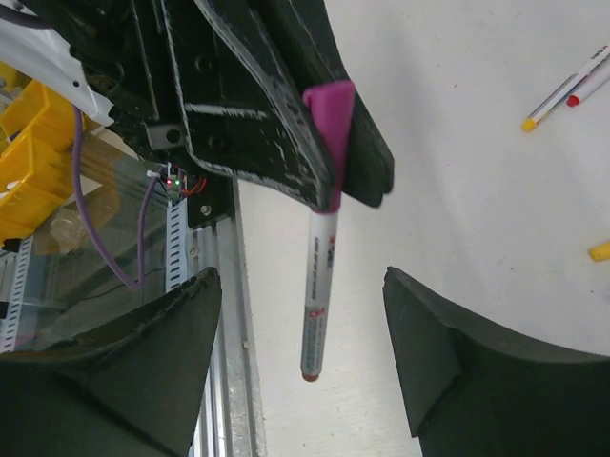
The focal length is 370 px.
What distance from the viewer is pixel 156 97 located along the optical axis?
0.157 meters

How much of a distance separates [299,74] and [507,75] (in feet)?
1.029

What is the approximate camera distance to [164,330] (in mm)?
87

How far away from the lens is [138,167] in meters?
0.607

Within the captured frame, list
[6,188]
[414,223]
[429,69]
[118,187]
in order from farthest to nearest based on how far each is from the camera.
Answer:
[6,188], [118,187], [429,69], [414,223]

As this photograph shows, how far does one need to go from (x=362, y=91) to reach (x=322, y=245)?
0.346 meters

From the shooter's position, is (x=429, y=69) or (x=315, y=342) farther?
(x=429, y=69)

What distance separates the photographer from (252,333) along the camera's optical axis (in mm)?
393

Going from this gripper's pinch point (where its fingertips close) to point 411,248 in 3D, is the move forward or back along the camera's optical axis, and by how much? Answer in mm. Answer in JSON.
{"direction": "forward", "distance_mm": 193}

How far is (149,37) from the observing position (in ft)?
0.485

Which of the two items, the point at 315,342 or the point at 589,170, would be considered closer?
the point at 315,342

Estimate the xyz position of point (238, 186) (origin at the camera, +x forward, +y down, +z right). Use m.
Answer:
(0.471, -0.057, -0.086)

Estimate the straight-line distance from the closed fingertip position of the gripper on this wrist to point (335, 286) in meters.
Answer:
0.220

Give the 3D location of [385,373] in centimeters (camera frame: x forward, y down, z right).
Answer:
(31.7, 12.2, 6.8)

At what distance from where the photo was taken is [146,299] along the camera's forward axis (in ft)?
1.599

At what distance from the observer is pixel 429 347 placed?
9.4 centimetres

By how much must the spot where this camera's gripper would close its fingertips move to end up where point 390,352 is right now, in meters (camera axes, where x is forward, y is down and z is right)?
(0.172, 0.088, 0.074)

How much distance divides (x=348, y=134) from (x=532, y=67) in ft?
1.084

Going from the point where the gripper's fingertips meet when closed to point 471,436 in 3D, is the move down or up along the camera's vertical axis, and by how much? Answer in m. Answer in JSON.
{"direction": "down", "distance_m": 0.024}

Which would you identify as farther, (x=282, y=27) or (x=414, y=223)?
(x=414, y=223)

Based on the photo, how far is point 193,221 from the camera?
47.9 centimetres

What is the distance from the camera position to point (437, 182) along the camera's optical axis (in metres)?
0.351

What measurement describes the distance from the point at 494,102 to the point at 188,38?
31.3 centimetres

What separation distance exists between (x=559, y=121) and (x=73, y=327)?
658 mm

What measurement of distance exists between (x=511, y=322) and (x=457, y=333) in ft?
0.805

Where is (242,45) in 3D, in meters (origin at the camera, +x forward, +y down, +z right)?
(0.113, -0.057, -0.020)

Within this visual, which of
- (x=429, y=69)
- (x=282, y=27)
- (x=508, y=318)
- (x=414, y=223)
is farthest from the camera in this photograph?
(x=429, y=69)
